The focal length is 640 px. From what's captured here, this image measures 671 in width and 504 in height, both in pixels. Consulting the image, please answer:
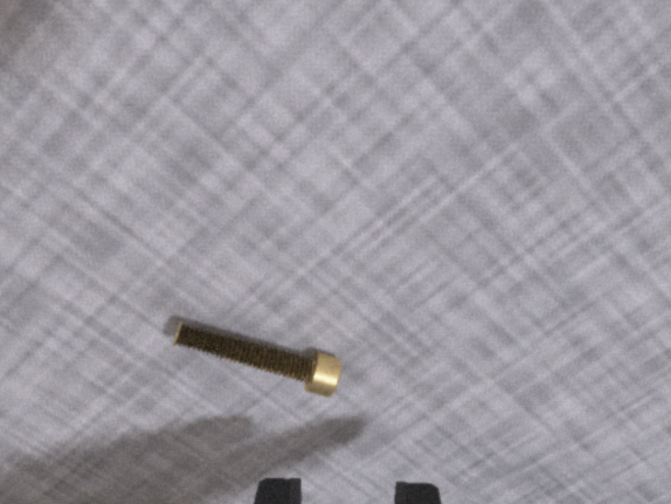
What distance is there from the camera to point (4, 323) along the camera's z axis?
0.145 meters

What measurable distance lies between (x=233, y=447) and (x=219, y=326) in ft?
0.127

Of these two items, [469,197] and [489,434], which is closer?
[469,197]

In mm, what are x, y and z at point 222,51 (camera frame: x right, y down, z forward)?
(-20, -36, 115)

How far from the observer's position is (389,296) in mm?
142

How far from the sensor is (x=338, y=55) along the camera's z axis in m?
0.116

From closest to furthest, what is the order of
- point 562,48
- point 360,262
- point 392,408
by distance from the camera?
point 562,48, point 360,262, point 392,408

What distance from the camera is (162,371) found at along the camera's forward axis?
15.3 centimetres

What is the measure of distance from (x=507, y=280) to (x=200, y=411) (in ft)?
0.266

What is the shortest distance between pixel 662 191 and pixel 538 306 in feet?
0.115

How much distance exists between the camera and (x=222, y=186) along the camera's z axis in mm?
129

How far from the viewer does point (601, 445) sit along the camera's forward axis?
0.167 m

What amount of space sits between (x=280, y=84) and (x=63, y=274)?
0.209 ft

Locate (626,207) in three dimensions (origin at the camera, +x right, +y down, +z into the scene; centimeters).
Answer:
(6.0, -0.9, 13.2)

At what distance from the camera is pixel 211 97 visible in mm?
119

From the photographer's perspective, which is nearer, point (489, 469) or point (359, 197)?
point (359, 197)

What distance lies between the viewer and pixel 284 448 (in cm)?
16.6
